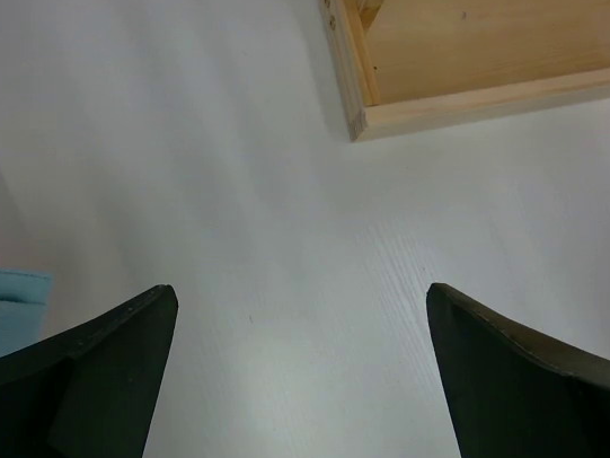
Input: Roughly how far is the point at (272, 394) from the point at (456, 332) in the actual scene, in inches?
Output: 11.8
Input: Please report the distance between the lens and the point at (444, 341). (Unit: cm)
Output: 13.1
